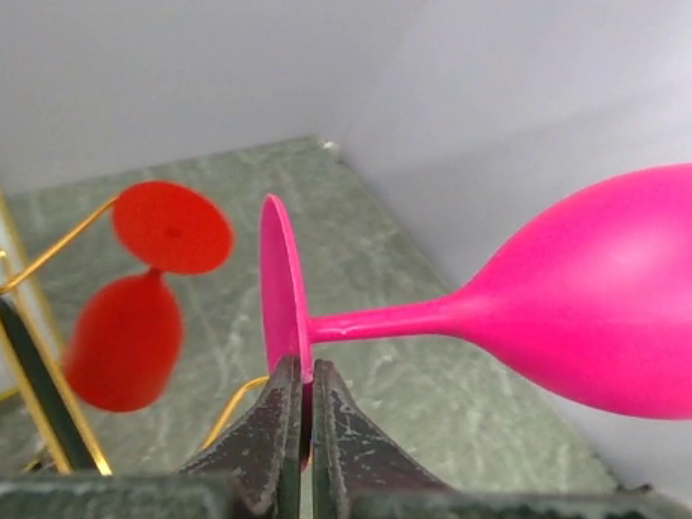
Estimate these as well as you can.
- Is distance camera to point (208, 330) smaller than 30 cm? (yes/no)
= no
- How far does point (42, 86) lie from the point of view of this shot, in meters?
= 0.578
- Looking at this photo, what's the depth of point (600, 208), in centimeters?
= 17.1
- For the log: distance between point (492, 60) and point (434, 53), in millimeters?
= 94
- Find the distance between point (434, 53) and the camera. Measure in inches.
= 34.4
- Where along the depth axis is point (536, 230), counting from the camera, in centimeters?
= 17.6
